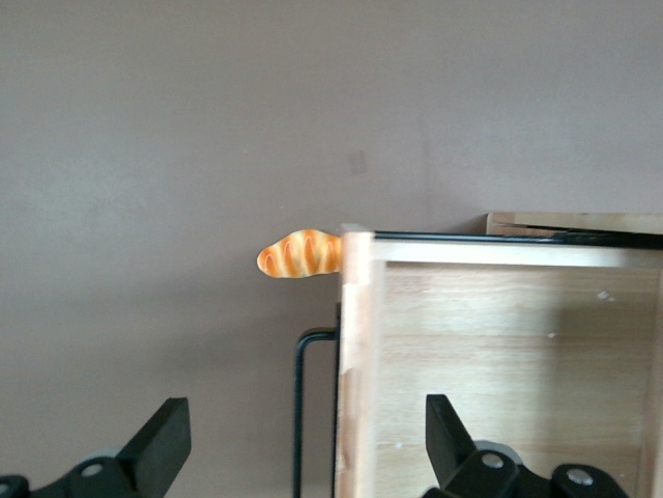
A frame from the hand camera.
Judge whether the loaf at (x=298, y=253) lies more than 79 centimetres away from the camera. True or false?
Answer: False.
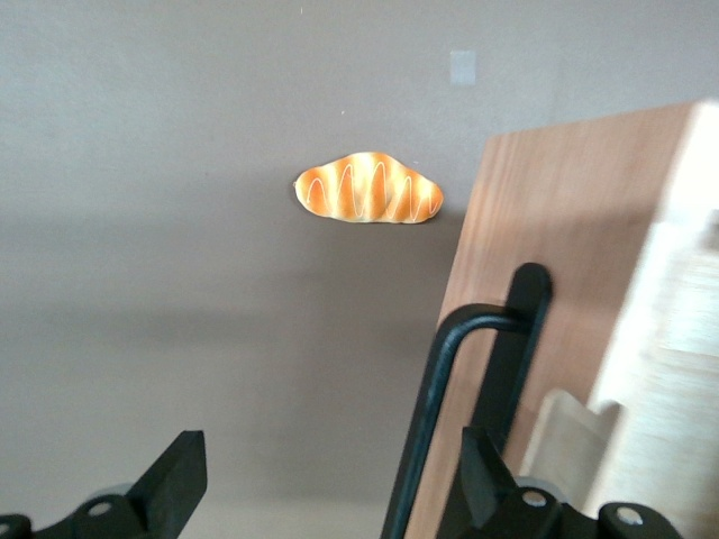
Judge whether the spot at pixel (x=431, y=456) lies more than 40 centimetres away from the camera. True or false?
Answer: False.
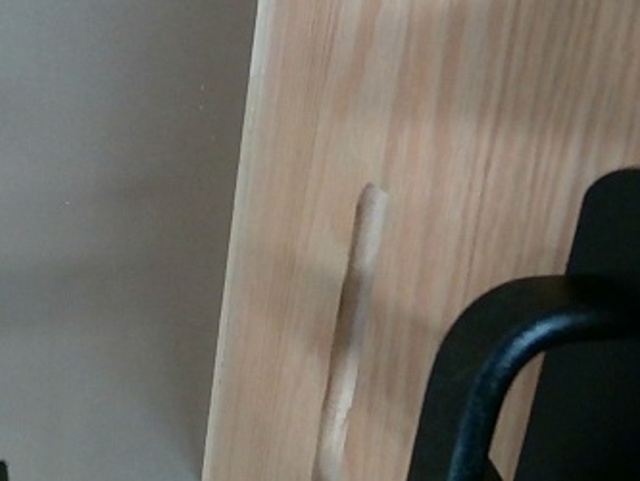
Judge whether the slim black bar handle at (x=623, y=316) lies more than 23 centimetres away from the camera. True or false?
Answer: False.
